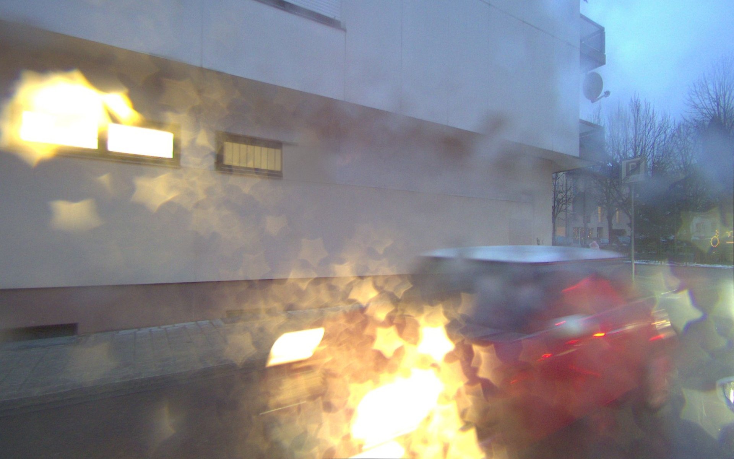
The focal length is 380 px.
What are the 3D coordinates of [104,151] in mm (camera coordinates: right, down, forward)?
(-4069, -1183, 5762)

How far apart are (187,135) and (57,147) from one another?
68.9 inches

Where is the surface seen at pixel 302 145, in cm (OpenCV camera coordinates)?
(-134, -165, 745)

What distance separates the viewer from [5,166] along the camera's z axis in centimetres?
513

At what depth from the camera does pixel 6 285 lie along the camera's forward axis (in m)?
5.12

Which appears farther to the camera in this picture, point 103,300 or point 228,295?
point 228,295

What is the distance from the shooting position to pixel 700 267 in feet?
54.4

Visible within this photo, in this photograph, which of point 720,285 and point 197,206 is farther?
point 720,285

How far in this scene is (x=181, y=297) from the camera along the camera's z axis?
6.23m

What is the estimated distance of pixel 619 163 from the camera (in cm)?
1320

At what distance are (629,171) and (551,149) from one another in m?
4.45

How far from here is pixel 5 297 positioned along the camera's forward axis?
5141 mm

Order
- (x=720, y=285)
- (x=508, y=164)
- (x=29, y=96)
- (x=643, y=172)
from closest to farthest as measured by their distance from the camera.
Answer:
(x=29, y=96) → (x=508, y=164) → (x=720, y=285) → (x=643, y=172)

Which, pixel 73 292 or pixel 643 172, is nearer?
pixel 73 292

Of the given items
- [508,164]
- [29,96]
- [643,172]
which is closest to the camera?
[29,96]

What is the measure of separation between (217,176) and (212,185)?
0.18m

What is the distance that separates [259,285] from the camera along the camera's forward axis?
6931 millimetres

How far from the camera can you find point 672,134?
12.2 m

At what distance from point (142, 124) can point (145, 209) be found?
131 centimetres

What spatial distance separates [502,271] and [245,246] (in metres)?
4.68

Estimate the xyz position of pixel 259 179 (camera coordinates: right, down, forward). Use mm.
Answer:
(-2029, -923, 6933)

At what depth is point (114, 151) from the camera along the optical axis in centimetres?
580

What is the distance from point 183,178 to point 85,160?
52.2 inches
